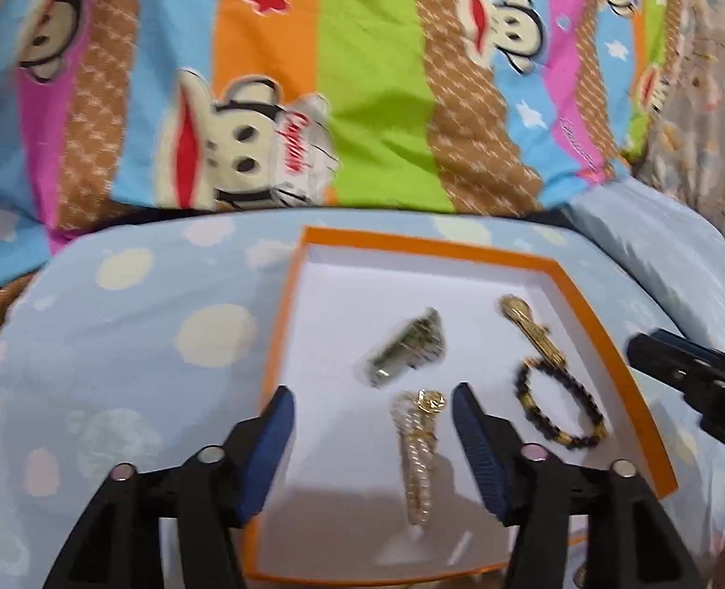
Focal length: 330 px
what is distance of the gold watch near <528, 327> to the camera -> Close to 0.209 meters.
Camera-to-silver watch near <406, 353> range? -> Maybe 0.174 meters.
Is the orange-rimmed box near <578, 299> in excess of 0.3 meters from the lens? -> no
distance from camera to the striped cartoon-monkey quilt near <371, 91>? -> Around 0.345 meters.
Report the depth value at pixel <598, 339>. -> It's about 0.179 meters away.
